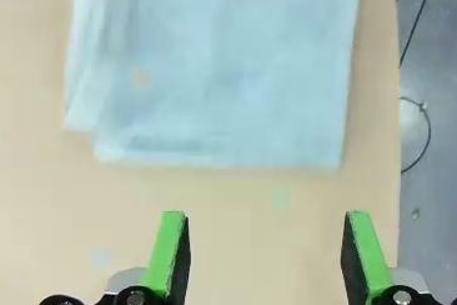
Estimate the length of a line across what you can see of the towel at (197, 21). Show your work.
Actual size ≈ 17.7 cm
Opposite edges: (73, 9), (352, 37)
Size in pixels = √((352 - 73)² + (37 - 9)²) = 280 px
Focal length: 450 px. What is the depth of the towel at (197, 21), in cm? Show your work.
Distance from the camera = focal length · actual size / size in pixels = 450 · 17.7 / 280 = 28.4 cm
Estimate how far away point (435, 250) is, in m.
1.342
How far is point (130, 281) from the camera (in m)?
0.107
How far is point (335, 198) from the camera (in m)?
0.328
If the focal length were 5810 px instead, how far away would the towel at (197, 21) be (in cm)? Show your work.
Distance from the camera = focal length · actual size / size in pixels = 5810 · 17.7 / 280 = 367.3 cm
